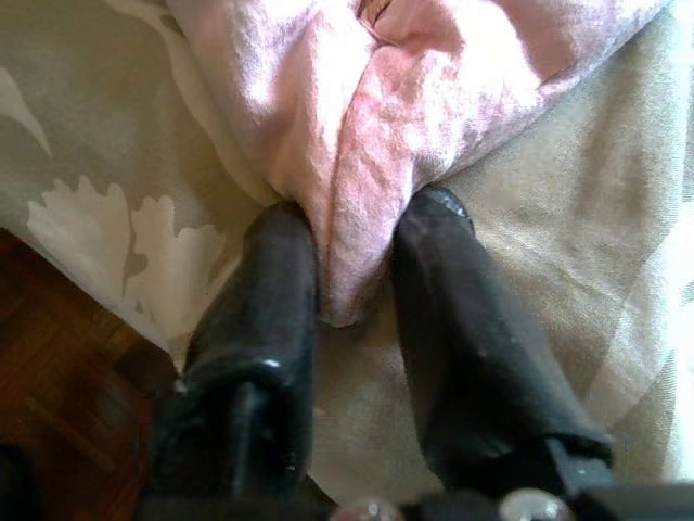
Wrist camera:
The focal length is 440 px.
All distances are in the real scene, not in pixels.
Input: What is the Euclidean distance between point 114,159 and point 425,89? Answer in a sentence.
Output: A straight line from point 114,159 to point 425,89 would be 74mm long.
Input: Guess how far point 368,16 is from the lens. Answer in a sentence.
Output: The scene depth at point 368,16 is 82mm.
Input: Need depth of point 114,159 from the camera. Answer in a sentence.
Output: The camera is separated from point 114,159 by 103mm.
Input: Depth estimate for point 382,330, please. Answer in a sentence.
Output: Point 382,330 is at a depth of 87mm.
Input: Depth estimate for point 372,42, please. Answer in a sentence.
Output: Looking through the camera, point 372,42 is about 83mm away.
Input: Say the depth of point 679,417. Answer in a sentence.
Output: The z-distance from the camera to point 679,417 is 76mm.
